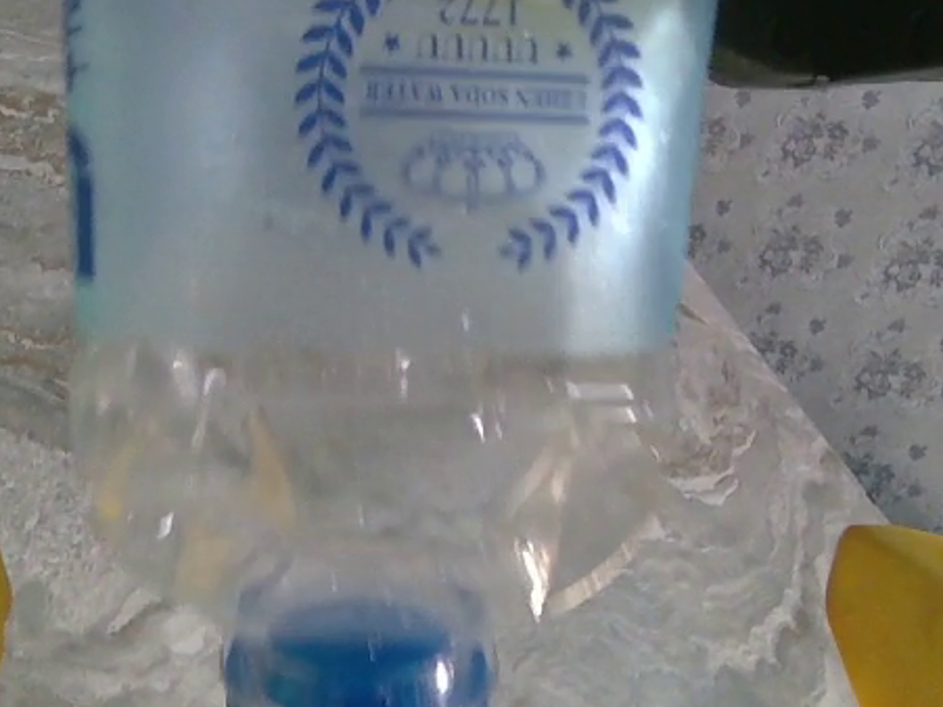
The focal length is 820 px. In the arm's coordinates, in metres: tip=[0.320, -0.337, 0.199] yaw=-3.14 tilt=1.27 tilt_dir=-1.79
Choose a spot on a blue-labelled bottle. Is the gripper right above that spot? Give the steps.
Blue-labelled bottle: pixel (387, 7)
Where the gripper would land: below the picture
Offset right in the picture ≈ -0.035 m
Offset up in the picture ≈ 0.023 m
Picture right, in the arm's axes = (cos(yaw), sin(yaw)) = (cos(-3.14), sin(-3.14)) = (-1.000, -0.002)
Picture up, in the arm's axes = (-sin(yaw), cos(yaw)) = (0.002, -1.000)
Move = offset right · picture right + offset up · picture up = -0.035 · (-1.000, -0.002) + 0.023 · (0.002, -1.000) = (0.035, -0.023) m
New position = tip + move = (0.320, -0.337) + (0.035, -0.023) = (0.355, -0.360) m
Length of the move = √(0.035² + (-0.023)²) = 0.042 m
Lined up (within 0.02 m)? 0.042 ≥ 0.02, so no
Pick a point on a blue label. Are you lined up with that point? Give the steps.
Blue label: pixel (444, 99)
Where the gripper would land: below the picture
Offset right in the picture ≈ -0.027 m
Offset up in the picture ≈ 0.020 m
Picture right, in the arm's axes = (cos(yaw), sin(yaw)) = (cos(-3.14), sin(-3.14)) = (-1.000, -0.002)
Picture up, in the arm's axes = (-sin(yaw), cos(yaw)) = (0.002, -1.000)
Move = offset right · picture right + offset up · picture up = -0.027 · (-1.000, -0.002) + 0.020 · (0.002, -1.000) = (0.027, -0.020) m
New position = tip + move = (0.320, -0.337) + (0.027, -0.020) = (0.347, -0.357) m
Length of the move = √(0.027² + (-0.020)²) = 0.034 m
Lined up (within 0.02 m)? 0.034 ≥ 0.02, so no
